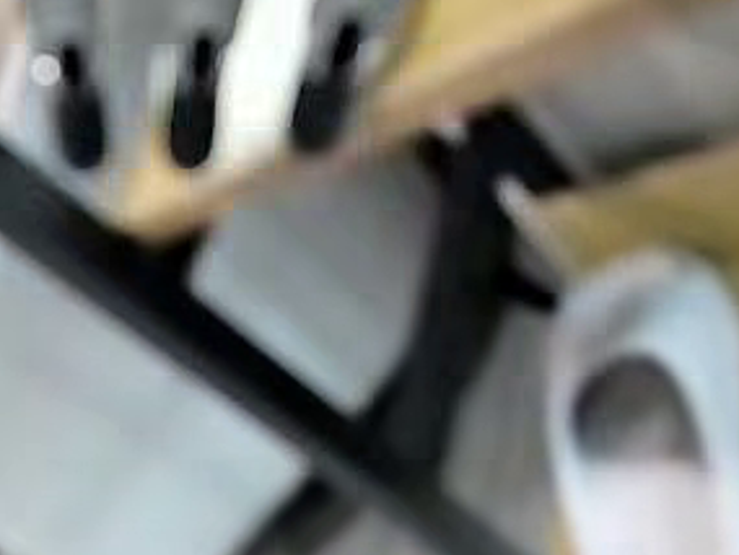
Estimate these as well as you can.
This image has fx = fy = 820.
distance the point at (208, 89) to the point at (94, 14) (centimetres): 6.5
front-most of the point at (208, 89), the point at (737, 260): point at (208, 89)
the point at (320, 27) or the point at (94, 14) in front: point at (94, 14)
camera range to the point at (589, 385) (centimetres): 60.1
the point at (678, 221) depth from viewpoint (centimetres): 65.2
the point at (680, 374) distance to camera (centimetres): 57.4
